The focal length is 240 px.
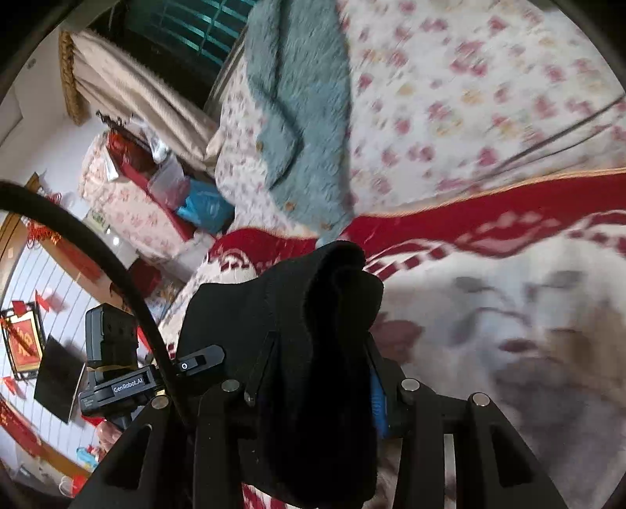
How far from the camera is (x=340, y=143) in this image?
0.37m

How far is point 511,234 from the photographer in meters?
0.17

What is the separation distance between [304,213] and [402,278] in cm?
32.8

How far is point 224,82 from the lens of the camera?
732 millimetres

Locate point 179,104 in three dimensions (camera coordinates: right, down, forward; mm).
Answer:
(-597, -764, 734)

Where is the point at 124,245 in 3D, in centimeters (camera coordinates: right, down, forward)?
(-143.8, -24.3, 139.1)

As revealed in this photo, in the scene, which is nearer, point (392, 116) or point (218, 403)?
point (218, 403)

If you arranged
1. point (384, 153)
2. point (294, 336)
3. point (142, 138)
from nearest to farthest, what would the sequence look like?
1. point (294, 336)
2. point (384, 153)
3. point (142, 138)

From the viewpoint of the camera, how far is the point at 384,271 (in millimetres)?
281

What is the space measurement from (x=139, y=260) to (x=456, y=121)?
167.4cm

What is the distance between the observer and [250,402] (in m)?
0.08

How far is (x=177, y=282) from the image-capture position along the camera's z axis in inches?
55.41

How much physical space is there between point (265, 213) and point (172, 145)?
0.65 meters

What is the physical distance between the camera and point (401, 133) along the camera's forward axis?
0.30 metres

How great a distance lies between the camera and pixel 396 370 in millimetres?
89

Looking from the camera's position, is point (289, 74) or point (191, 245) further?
point (191, 245)

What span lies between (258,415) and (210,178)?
130.4 centimetres
